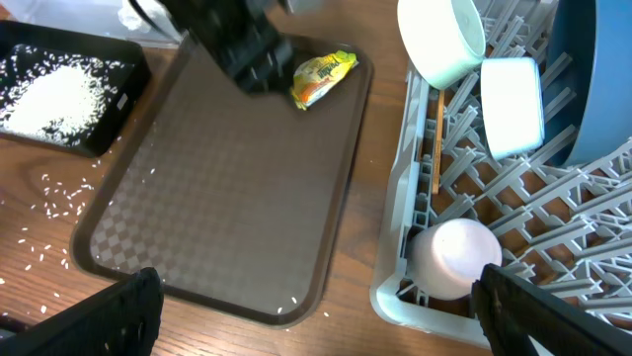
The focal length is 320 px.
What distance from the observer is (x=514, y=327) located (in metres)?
0.077

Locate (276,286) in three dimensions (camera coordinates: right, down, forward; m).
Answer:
(-0.041, 0.121, 0.354)

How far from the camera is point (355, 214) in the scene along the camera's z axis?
0.388m

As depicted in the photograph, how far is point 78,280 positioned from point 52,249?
55 mm

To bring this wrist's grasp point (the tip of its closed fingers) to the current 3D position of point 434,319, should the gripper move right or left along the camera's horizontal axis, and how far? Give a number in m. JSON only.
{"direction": "right", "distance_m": 0.117}

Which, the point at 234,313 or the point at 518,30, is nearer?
the point at 234,313

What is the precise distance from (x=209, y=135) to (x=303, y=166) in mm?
138

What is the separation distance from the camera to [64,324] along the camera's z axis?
0.062 metres

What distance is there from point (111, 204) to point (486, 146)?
474 millimetres

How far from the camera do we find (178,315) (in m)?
0.344

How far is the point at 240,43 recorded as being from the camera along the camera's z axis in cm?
30.2

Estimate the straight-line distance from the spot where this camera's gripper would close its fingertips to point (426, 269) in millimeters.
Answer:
222

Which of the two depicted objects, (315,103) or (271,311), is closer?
(271,311)

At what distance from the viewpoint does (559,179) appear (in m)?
0.349

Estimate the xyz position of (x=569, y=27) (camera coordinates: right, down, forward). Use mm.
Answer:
(303, -176, 376)

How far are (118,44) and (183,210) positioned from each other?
0.931 ft

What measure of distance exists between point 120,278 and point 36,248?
0.391ft

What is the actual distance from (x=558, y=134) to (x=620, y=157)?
12.3 centimetres

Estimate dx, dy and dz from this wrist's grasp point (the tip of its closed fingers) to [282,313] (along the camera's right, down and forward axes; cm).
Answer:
(-3.2, 11.2, 24.6)

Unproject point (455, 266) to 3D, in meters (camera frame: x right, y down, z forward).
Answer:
(0.118, 0.075, 0.265)

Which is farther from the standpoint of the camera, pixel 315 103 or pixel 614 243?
pixel 315 103

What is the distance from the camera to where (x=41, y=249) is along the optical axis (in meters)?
0.378

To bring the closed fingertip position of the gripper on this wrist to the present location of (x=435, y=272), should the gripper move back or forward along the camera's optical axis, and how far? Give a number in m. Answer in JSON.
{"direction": "forward", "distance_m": 0.180}

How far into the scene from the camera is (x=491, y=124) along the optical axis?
0.321m

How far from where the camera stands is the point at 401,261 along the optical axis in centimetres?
27.4
